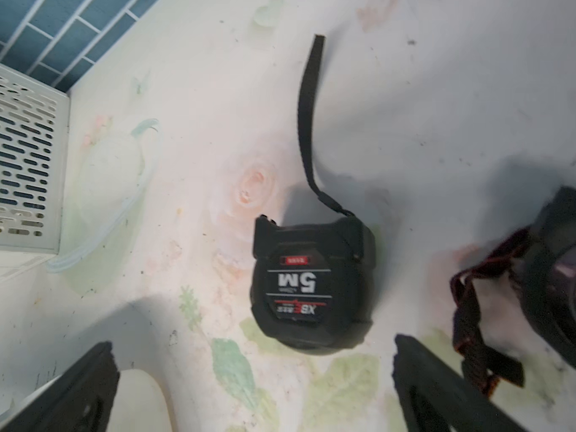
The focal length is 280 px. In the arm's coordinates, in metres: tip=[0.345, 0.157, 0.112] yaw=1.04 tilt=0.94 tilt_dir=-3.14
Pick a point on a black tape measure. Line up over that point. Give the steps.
Black tape measure: at (312, 285)
Going straight down, the gripper lands at: (316, 330)
Error right in the picture ≈ -0.002 m
Error up in the picture ≈ 0.020 m
Picture right, in the arm's axes = (cos(yaw), sin(yaw)) = (cos(1.04), sin(1.04)) = (0.506, 0.862)
Picture up, in the arm's axes = (-sin(yaw), cos(yaw)) = (-0.862, 0.506)
Move = error right × picture right + error up × picture up = -0.002 × (0.506, 0.862) + 0.020 × (-0.862, 0.506) = (-0.018, 0.008) m
Target = tip + move = (0.345, 0.157) + (-0.018, 0.008) = (0.327, 0.165) m
Distance to move = √((-0.018)² + 0.008²) = 0.01970 m
Already lined up (within 0.02 m)? 0.01970 < 0.02, so yes
